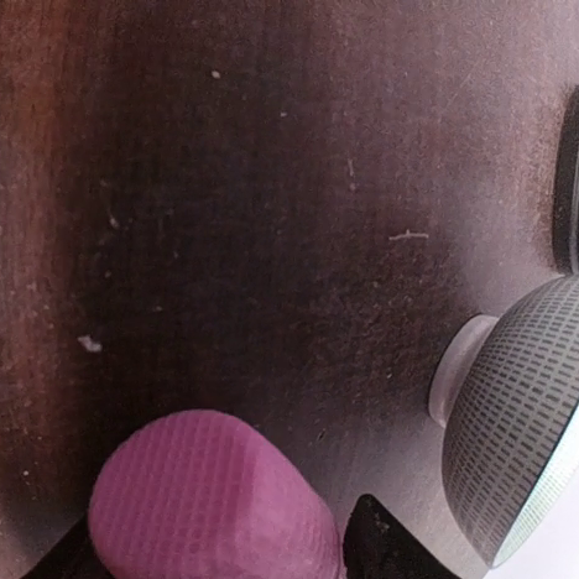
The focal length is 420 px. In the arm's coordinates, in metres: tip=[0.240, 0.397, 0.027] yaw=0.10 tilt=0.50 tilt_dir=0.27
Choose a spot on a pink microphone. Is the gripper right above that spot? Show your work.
Pink microphone: pixel (201, 507)
Spot straight below the gripper: (210, 483)
Gap right in the image ~ -0.015 m
Gap up in the image ~ 0.028 m (as if seen from straight overhead; perspective puts the point's pixel below the landing spot)
Image right, in the arm's axes = (cos(yaw), sin(yaw)) = (cos(0.10), sin(0.10)) = (0.995, 0.100)
Image up, in the arm's axes = (-sin(yaw), cos(yaw)) = (-0.100, 0.995)
Move = gap right * image right + gap up * image up = -0.015 * (0.995, 0.100) + 0.028 * (-0.100, 0.995) = (-0.018, 0.026) m
Target = tip + move = (0.240, 0.397) + (-0.018, 0.026) = (0.222, 0.423) m
Distance to move = sqrt((-0.018)**2 + 0.026**2) = 0.032 m
Lined up (within 0.02 m)? 0.032 >= 0.02, so no
